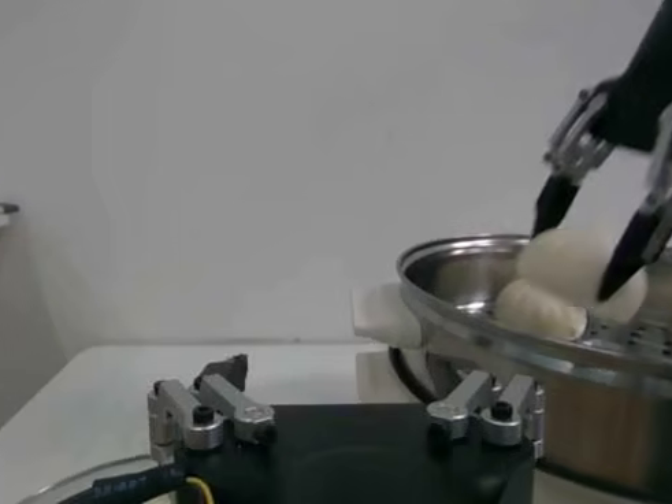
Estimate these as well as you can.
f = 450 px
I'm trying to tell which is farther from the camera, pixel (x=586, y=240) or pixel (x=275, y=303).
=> pixel (x=275, y=303)
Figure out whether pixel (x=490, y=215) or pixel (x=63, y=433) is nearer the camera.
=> pixel (x=63, y=433)
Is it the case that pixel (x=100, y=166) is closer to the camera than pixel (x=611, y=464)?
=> No
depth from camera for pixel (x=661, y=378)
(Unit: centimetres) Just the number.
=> 20.4
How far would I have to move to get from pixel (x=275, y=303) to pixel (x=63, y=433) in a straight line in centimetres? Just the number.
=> 32.5
